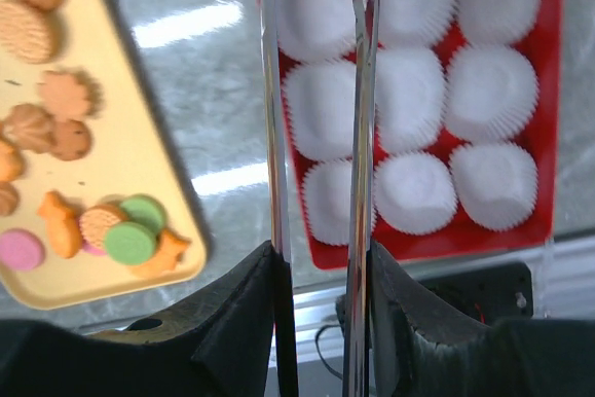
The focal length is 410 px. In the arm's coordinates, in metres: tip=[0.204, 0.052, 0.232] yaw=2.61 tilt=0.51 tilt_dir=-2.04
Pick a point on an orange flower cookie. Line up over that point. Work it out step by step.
Orange flower cookie: pixel (65, 95)
Spot straight below the gripper: (341, 131)
Error right in the picture ≈ -0.233 m
Error up in the picture ≈ 0.033 m
Picture right, in the arm's axes = (cos(yaw), sin(yaw)) = (cos(2.61), sin(2.61)) = (-0.862, 0.507)
Picture up, in the arm's axes = (-sin(yaw), cos(yaw)) = (-0.507, -0.862)
Move = error right × picture right + error up × picture up = -0.233 × (-0.862, 0.507) + 0.033 × (-0.507, -0.862) = (0.184, -0.147) m
New position = tip + move = (0.204, 0.052) + (0.184, -0.147) = (0.388, -0.095) m
Length of the move = √(0.184² + (-0.147)²) = 0.236 m
Already lined up (within 0.02 m)? 0.236 ≥ 0.02, so no
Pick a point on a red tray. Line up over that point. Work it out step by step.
Red tray: pixel (462, 237)
Spot straight below the gripper: (341, 131)
Error right in the picture ≈ 0.109 m
Error up in the picture ≈ -0.089 m
Picture right, in the arm's axes = (cos(yaw), sin(yaw)) = (cos(2.61), sin(2.61)) = (-0.862, 0.507)
Picture up, in the arm's axes = (-sin(yaw), cos(yaw)) = (-0.507, -0.862)
Move = error right × picture right + error up × picture up = 0.109 × (-0.862, 0.507) + (-0.089) × (-0.507, -0.862) = (-0.049, 0.132) m
New position = tip + move = (0.204, 0.052) + (-0.049, 0.132) = (0.155, 0.184) m
Length of the move = √((-0.049)² + 0.132²) = 0.141 m
Already lined up (within 0.02 m)? 0.141 ≥ 0.02, so no
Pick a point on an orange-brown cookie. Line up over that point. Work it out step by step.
Orange-brown cookie: pixel (28, 36)
Spot straight below the gripper: (341, 131)
Error right in the picture ≈ -0.248 m
Error up in the picture ≈ 0.078 m
Picture right, in the arm's axes = (cos(yaw), sin(yaw)) = (cos(2.61), sin(2.61)) = (-0.862, 0.507)
Picture up, in the arm's axes = (-sin(yaw), cos(yaw)) = (-0.507, -0.862)
Move = error right × picture right + error up × picture up = -0.248 × (-0.862, 0.507) + 0.078 × (-0.507, -0.862) = (0.174, -0.193) m
New position = tip + move = (0.204, 0.052) + (0.174, -0.193) = (0.378, -0.141) m
Length of the move = √(0.174² + (-0.193)²) = 0.260 m
Already lined up (within 0.02 m)? 0.260 ≥ 0.02, so no
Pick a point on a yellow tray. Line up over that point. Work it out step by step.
Yellow tray: pixel (126, 163)
Spot straight below the gripper: (341, 131)
Error right in the picture ≈ -0.199 m
Error up in the picture ≈ -0.031 m
Picture right, in the arm's axes = (cos(yaw), sin(yaw)) = (cos(2.61), sin(2.61)) = (-0.862, 0.507)
Picture up, in the arm's axes = (-sin(yaw), cos(yaw)) = (-0.507, -0.862)
Move = error right × picture right + error up × picture up = -0.199 × (-0.862, 0.507) + (-0.031) × (-0.507, -0.862) = (0.187, -0.074) m
New position = tip + move = (0.204, 0.052) + (0.187, -0.074) = (0.391, -0.022) m
Length of the move = √(0.187² + (-0.074)²) = 0.201 m
Already lined up (within 0.02 m)? 0.201 ≥ 0.02, so no
